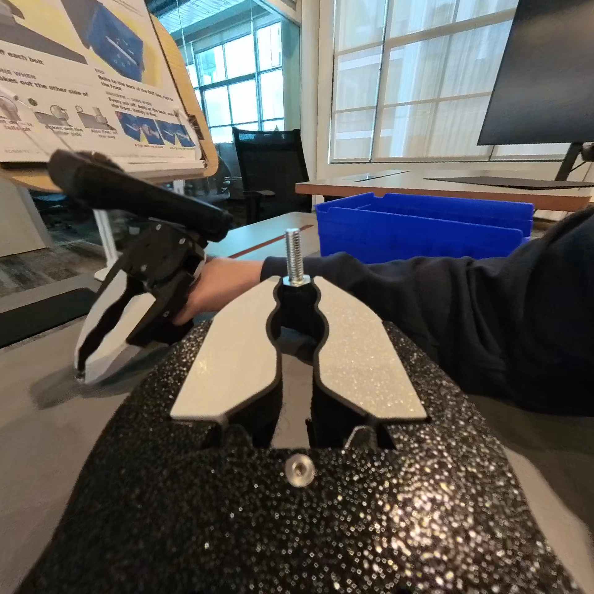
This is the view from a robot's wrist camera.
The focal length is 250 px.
distance from camera to the silver bolt near <293, 254> ... 0.12 m
the white stand near <106, 238> depth ... 0.35 m
the point at <545, 253> or the blue bin near <424, 225> farther away ... the blue bin near <424, 225>
the white stand near <106, 238> to the point at <514, 30> dist ... 3.04 m
dist the silver bolt near <293, 254> to the blue bin near <424, 225> ... 0.28 m
